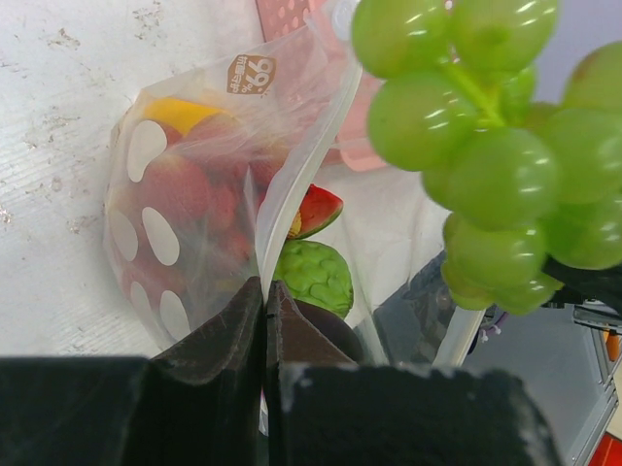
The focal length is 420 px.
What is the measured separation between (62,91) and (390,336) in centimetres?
40.7

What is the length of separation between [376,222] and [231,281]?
34.9 centimetres

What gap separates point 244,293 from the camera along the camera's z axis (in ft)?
0.403

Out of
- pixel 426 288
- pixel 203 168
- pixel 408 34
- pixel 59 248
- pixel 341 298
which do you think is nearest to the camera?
pixel 408 34

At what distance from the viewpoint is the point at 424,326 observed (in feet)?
1.746

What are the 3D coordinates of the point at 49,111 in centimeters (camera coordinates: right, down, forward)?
(-18.7, -8.7, 28.7)

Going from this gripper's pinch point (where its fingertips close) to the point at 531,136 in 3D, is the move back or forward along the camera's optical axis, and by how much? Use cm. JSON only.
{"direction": "back", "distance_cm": 7.4}

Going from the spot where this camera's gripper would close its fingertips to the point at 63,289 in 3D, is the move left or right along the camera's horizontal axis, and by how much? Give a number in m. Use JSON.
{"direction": "left", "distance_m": 0.164}

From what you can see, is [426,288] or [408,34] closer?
[408,34]

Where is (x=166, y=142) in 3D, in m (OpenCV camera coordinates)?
(-0.070, -0.044, 0.200)

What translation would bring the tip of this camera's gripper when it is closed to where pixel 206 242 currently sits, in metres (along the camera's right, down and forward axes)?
(-0.028, -0.015, 0.022)

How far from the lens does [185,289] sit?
0.186m

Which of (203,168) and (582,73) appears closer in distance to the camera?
(582,73)

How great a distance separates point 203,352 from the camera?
0.261ft

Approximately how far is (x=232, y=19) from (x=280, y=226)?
31.6 cm

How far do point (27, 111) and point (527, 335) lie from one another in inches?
29.08

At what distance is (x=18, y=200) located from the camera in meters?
0.276

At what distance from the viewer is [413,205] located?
52.9 cm

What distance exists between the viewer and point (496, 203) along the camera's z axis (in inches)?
2.94

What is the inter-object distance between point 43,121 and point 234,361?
0.292 m

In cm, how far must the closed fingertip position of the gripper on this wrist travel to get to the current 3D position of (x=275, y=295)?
2.6

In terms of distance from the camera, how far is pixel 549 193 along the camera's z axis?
7.4cm

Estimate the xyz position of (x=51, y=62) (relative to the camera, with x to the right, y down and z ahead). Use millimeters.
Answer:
(-186, -122, 288)

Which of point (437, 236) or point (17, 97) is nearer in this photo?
point (17, 97)

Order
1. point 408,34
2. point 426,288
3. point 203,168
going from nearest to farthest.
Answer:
point 408,34 → point 203,168 → point 426,288

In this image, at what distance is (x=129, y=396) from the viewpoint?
32mm

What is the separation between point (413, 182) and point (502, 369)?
0.346 metres
